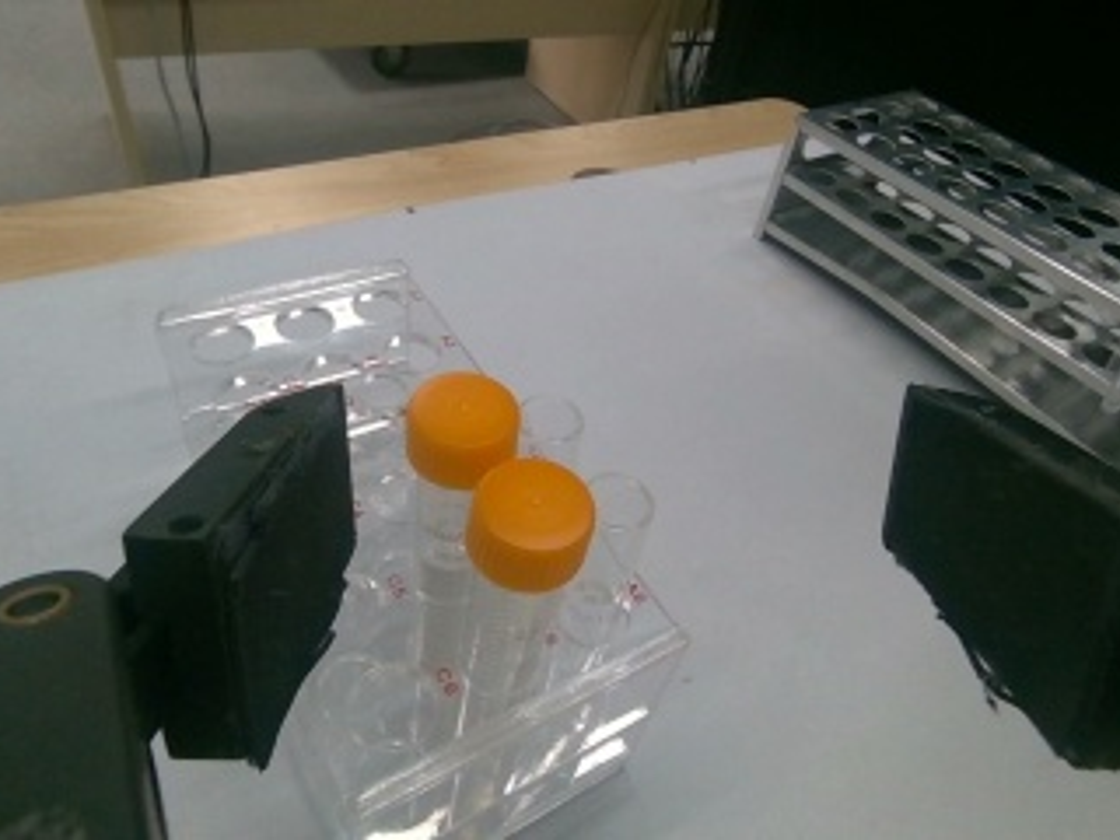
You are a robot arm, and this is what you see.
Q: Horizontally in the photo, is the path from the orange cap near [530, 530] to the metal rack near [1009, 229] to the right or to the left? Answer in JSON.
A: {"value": "right"}
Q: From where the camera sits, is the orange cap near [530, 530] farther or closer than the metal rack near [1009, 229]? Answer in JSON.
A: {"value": "closer"}
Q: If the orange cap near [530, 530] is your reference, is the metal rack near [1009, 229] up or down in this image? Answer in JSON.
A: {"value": "up"}
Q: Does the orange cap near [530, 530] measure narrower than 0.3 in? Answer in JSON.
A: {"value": false}
